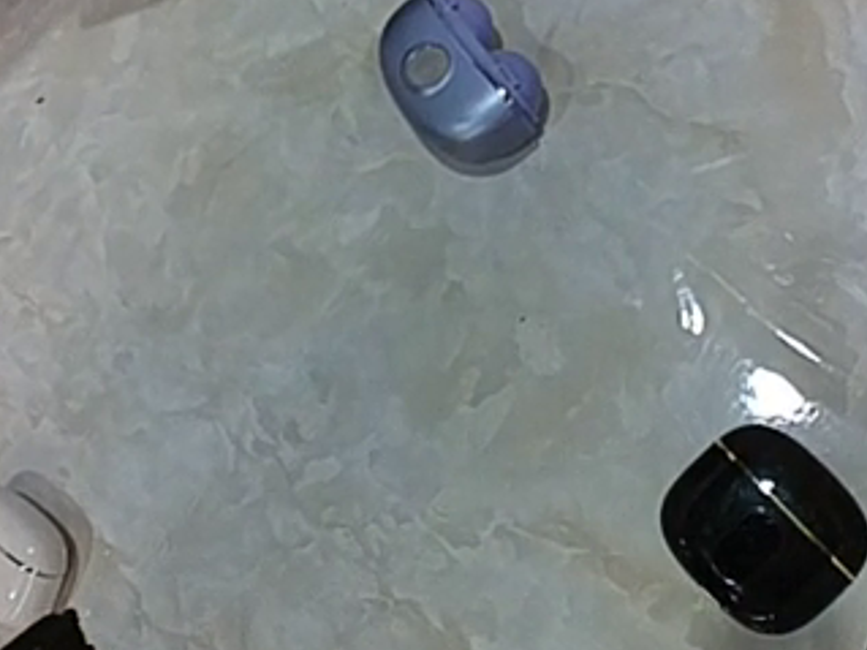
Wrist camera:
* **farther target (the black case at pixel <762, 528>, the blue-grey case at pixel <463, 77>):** The blue-grey case.
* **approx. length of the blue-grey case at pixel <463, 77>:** 62 mm.
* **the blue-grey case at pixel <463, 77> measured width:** 37 mm.
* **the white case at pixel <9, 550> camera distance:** 285 mm.
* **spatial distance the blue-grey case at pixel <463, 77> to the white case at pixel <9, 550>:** 228 mm.
